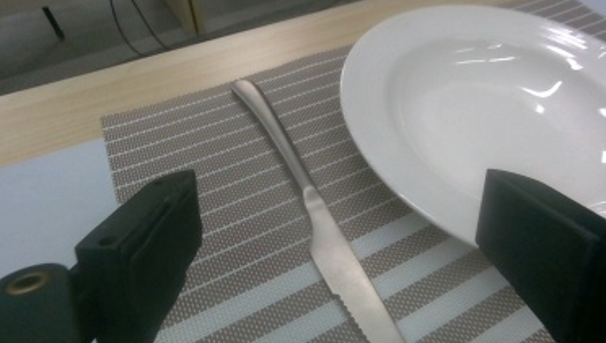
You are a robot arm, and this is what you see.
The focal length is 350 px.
From the look of it, the spot at pixel (271, 15) is one hundred forty-five centimetres from the camera.
The spot at pixel (258, 325) has a depth from the camera of sixteen centimetres.
From the lens, the spot at pixel (432, 41) is about twenty-five centimetres away.
